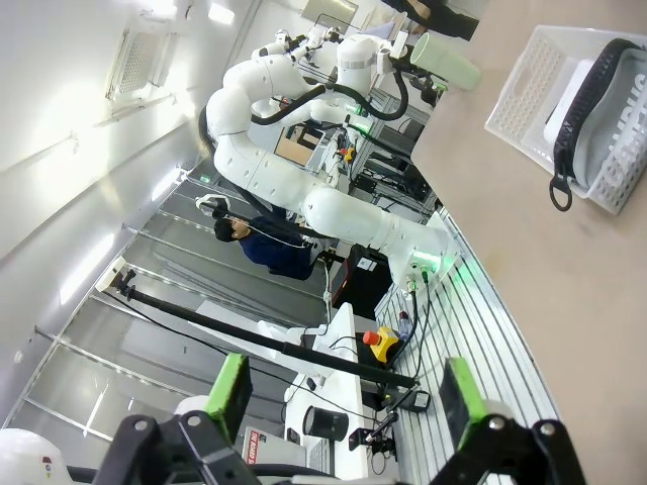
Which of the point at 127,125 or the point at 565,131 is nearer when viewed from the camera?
the point at 565,131

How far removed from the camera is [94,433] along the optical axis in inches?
99.82

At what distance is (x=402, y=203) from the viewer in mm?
2390

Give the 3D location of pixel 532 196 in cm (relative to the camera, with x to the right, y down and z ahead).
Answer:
(35.1, -9.4, 52.9)

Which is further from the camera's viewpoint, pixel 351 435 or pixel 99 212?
pixel 99 212

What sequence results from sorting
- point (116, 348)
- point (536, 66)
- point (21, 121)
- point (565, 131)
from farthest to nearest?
point (116, 348)
point (21, 121)
point (536, 66)
point (565, 131)

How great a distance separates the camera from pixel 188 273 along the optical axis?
13.610 feet

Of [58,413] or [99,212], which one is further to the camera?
[99,212]

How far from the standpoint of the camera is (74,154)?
8.838 feet

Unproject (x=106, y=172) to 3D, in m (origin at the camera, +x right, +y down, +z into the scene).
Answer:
(-2.151, -0.836, 3.279)

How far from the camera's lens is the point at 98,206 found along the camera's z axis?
338.0cm

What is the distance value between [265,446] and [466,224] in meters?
0.81

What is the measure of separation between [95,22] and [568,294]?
350.5cm

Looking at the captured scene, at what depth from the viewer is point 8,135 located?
185.2 cm

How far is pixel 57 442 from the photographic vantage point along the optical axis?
2.32m

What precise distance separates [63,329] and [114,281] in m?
3.41

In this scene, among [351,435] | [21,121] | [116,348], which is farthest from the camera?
[116,348]

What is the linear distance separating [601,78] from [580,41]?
0.20 m

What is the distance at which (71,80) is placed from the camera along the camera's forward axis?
230.4 centimetres

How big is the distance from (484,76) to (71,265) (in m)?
3.73

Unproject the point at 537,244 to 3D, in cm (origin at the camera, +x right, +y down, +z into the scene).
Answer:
(33.2, -1.5, 49.0)

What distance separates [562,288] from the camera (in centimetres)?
41.2

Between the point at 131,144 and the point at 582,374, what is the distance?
4.23m
